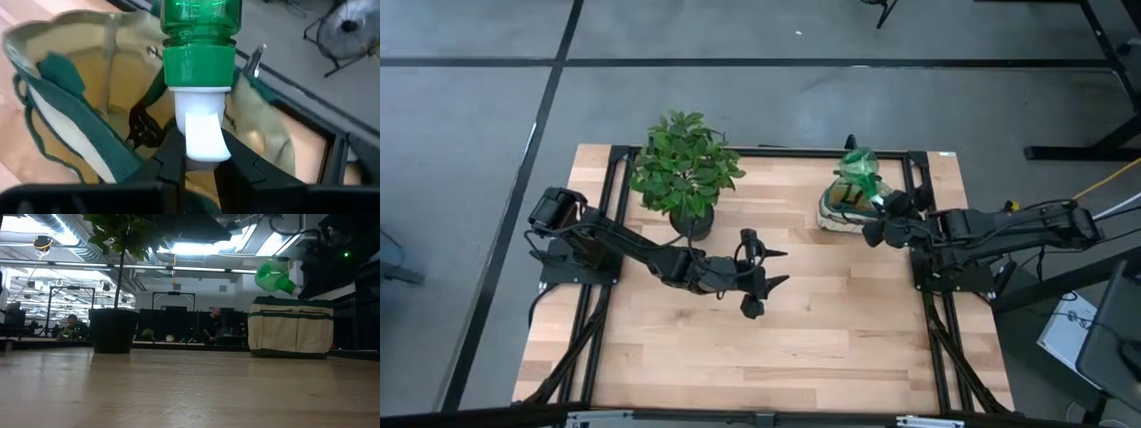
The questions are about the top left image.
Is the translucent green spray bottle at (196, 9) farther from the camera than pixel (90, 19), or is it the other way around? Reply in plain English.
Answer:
Of the translucent green spray bottle at (196, 9) and pixel (90, 19), the more remote from the camera is pixel (90, 19).
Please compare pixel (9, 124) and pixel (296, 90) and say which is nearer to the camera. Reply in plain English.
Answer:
When pixel (9, 124) and pixel (296, 90) are compared by distance to the camera, the closer is pixel (9, 124).
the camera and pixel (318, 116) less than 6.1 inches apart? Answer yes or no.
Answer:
no
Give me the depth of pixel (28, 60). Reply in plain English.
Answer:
The distance from the camera to pixel (28, 60) is 5.0 inches.
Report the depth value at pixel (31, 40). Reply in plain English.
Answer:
In this image, the depth of pixel (31, 40) is roughly 5.4 inches.
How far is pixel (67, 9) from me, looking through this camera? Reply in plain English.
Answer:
The distance from the camera to pixel (67, 9) is 14.1 inches.
